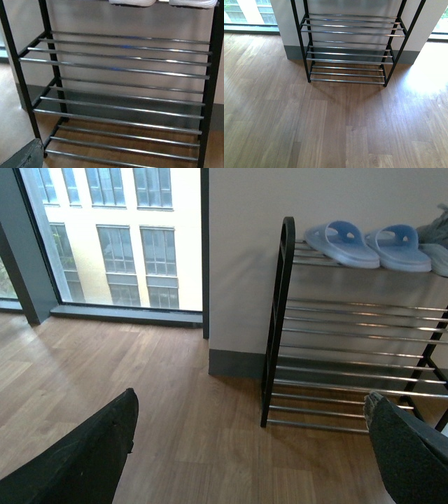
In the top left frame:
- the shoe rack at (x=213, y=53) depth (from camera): 56.2 cm.
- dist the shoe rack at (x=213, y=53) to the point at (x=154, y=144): 45.2 cm.
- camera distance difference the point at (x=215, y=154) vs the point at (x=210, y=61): 22.5 cm.
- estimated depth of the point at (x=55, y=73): 95.7 cm.
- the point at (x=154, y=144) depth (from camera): 92.6 cm.
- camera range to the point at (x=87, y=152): 92.1 cm.
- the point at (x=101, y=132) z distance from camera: 96.0 cm.
